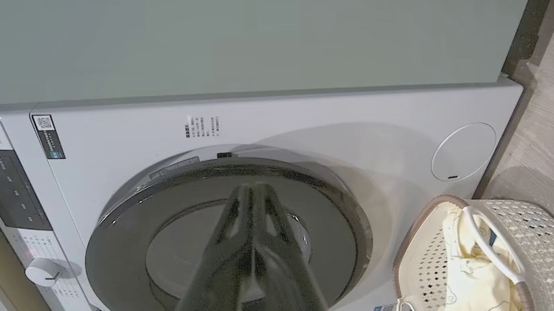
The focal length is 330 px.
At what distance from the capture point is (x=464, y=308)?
1.644ft

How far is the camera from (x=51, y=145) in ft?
1.376

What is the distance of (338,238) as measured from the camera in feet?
1.777

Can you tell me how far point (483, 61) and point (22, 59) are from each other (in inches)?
22.63

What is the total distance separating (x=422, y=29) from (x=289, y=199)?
11.03 inches

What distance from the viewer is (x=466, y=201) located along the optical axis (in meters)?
0.478

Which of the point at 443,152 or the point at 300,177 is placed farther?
the point at 443,152

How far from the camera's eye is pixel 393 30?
1.336 ft

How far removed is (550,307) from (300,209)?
31.0cm

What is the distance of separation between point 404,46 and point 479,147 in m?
0.233

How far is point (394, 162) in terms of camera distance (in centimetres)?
52.3

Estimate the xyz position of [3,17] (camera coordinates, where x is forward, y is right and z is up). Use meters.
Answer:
(0.325, -0.292, 0.148)

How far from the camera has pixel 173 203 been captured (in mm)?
460

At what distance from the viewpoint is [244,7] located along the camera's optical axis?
362 millimetres

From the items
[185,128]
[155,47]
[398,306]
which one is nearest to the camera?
[155,47]

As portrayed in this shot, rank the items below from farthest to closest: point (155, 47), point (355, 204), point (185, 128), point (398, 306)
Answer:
point (398, 306) → point (355, 204) → point (185, 128) → point (155, 47)

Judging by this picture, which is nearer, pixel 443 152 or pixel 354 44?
pixel 354 44

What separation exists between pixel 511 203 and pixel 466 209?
3.55 inches

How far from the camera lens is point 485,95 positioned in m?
0.486

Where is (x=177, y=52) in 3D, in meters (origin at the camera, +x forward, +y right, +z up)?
(0.374, -0.115, 0.119)

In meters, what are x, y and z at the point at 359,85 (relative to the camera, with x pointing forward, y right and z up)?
(0.438, 0.106, 0.091)

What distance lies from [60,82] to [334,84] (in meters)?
0.334

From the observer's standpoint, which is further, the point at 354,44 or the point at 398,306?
the point at 398,306
